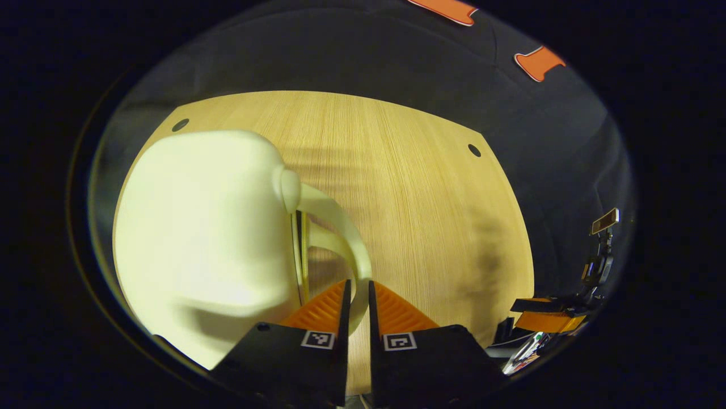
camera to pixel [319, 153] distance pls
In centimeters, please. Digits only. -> 34.7
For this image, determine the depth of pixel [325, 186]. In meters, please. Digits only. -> 0.310
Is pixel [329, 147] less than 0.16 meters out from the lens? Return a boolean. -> false
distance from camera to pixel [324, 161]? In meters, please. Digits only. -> 0.340
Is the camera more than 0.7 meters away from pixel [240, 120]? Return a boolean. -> false
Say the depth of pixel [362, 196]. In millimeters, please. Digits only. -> 315
